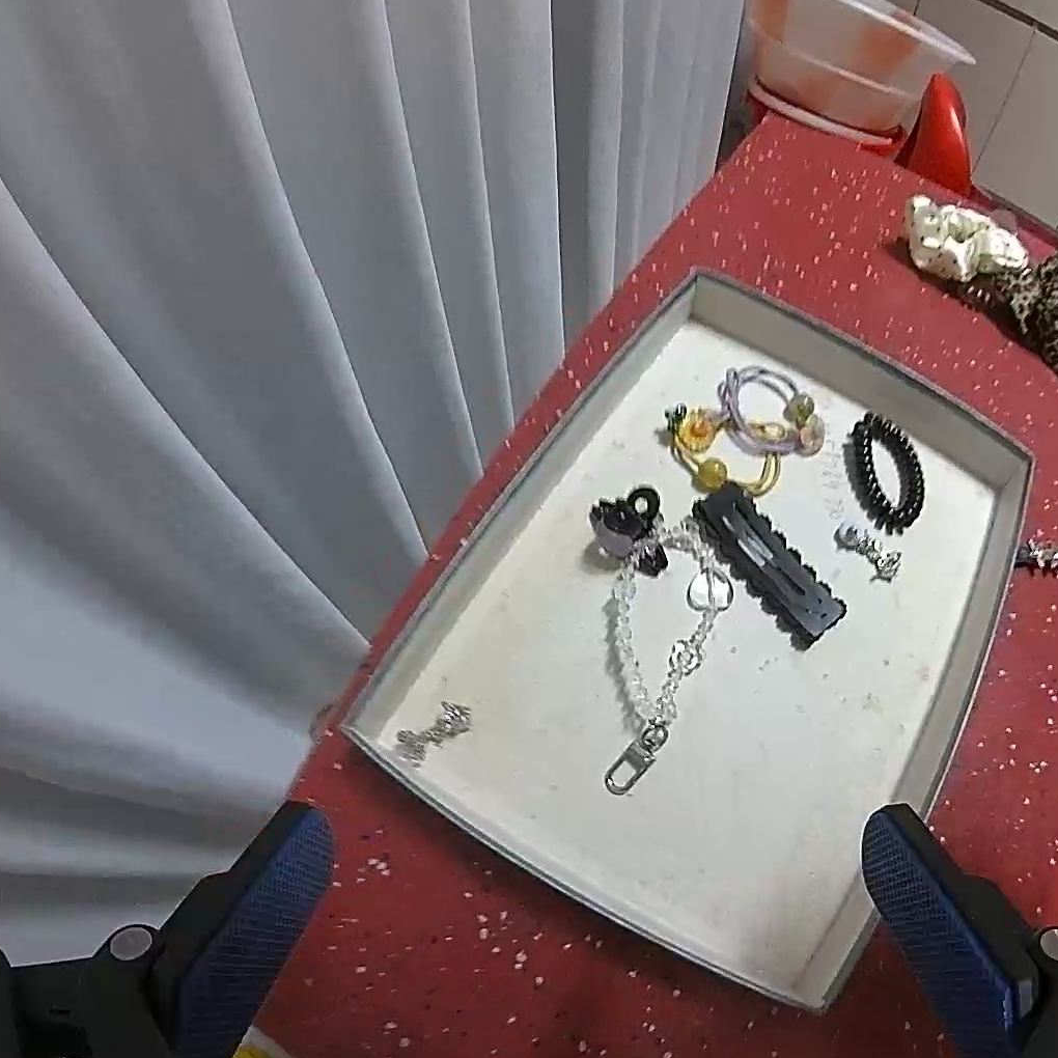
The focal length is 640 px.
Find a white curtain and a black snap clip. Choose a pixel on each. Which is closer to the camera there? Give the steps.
White curtain: at (126, 380), depth ≈ 24.2 cm
Black snap clip: at (764, 559), depth ≈ 27.6 cm
Depths: 24.2 < 27.6
Closer: white curtain
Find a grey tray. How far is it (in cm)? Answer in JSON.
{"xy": [756, 774], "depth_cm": 25.1}
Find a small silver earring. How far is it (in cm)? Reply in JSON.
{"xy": [870, 547], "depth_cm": 28.3}
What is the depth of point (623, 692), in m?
0.262
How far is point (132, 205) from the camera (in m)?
0.197
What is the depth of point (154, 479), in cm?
30.4
